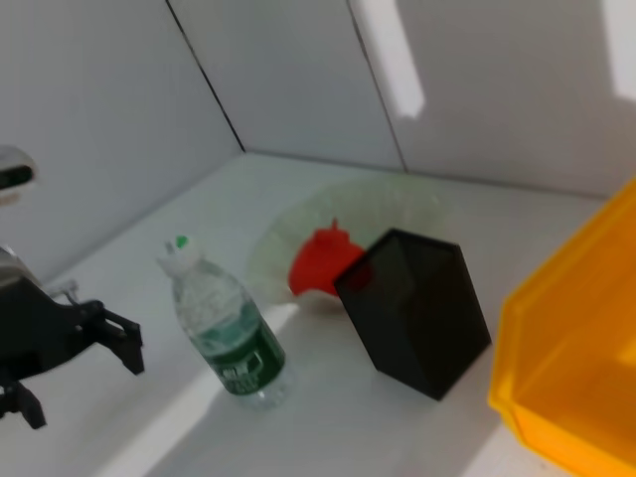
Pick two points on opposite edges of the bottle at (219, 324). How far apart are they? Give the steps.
True size ≈ 5.8 cm
Edges: (192, 342), (253, 302)
Size in pixels = √((253 - 192)² + (342 - 302)²) = 73 px
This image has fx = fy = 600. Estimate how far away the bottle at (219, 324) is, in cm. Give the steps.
Distance = focal length × true size / size in pixels = 600 × 5.8 / 73 = 47.7 cm
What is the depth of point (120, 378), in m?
0.652
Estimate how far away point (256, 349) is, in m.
0.497
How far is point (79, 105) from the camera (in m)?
0.915
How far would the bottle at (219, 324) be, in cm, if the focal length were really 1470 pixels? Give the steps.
Distance = focal length × true size / size in pixels = 1470 × 5.8 / 73 = 116.8 cm
